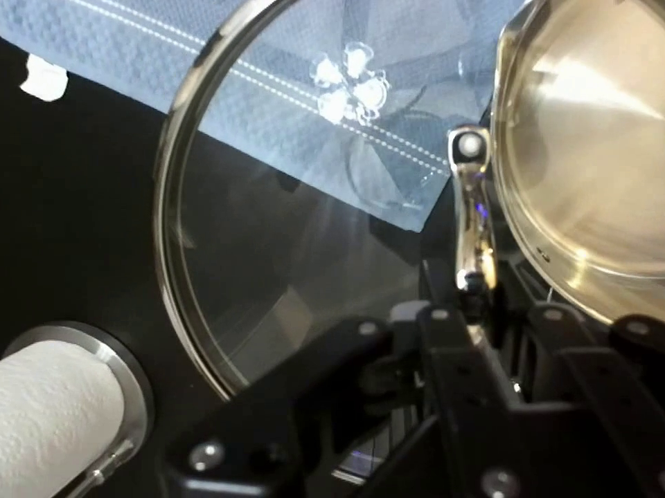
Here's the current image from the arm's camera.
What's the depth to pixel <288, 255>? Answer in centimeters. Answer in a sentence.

That's 44.7cm.

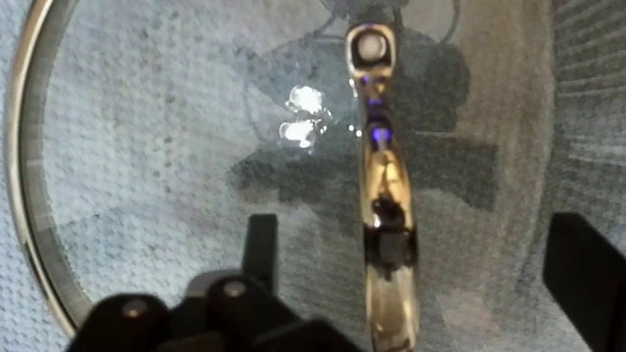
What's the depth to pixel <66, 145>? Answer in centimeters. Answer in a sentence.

That's 21.0cm.

